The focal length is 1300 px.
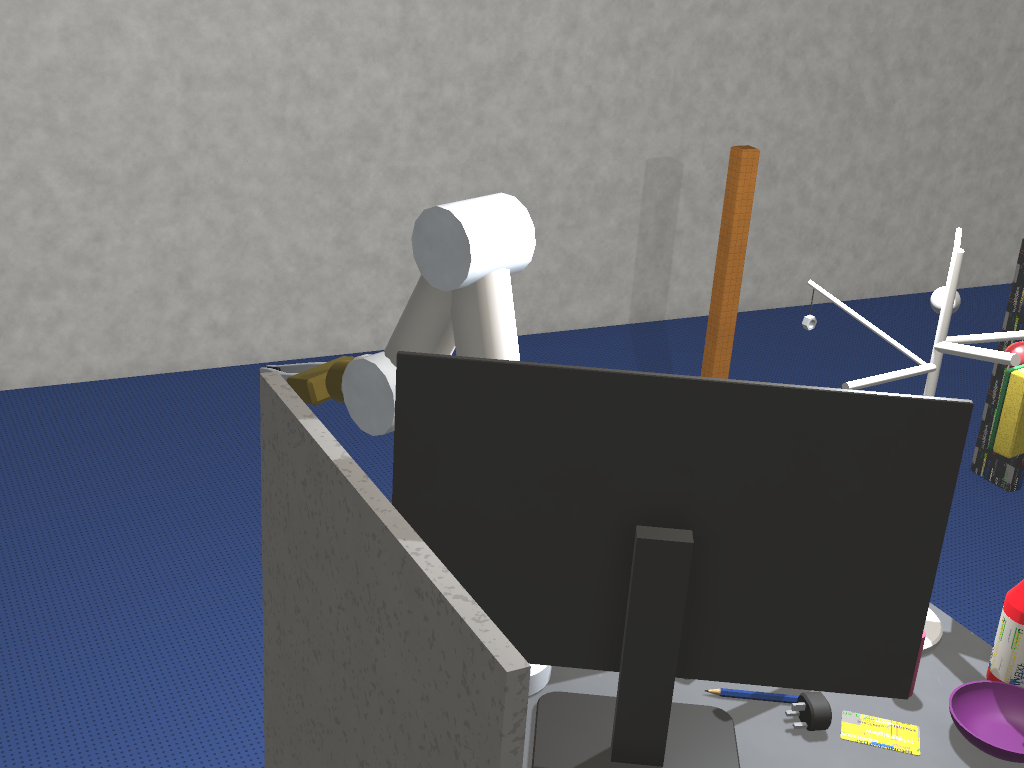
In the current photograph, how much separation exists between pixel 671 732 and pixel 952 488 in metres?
0.412

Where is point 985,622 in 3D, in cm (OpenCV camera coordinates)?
(110.1, 55.5, 301.9)

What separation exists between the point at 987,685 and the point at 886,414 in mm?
468

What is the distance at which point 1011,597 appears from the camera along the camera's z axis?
151.6 cm

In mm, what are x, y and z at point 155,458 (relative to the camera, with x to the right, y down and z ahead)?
(-964, 201, 3510)

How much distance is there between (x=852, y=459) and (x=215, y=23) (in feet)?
9.660

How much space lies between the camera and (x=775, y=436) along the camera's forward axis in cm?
123.8

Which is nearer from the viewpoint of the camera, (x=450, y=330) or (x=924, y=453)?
(x=924, y=453)

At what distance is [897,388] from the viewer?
170.14 inches

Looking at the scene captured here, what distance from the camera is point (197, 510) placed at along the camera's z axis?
326.4cm

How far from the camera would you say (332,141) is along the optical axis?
3.989 metres

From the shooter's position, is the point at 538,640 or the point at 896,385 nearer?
the point at 538,640

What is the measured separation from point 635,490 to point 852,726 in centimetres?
43.0

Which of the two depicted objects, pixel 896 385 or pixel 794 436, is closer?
pixel 794 436

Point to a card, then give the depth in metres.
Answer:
(880,733), 1.454 metres

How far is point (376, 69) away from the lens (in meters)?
3.961

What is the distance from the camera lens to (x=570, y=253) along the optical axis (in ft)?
14.797

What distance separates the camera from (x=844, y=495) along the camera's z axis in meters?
1.257
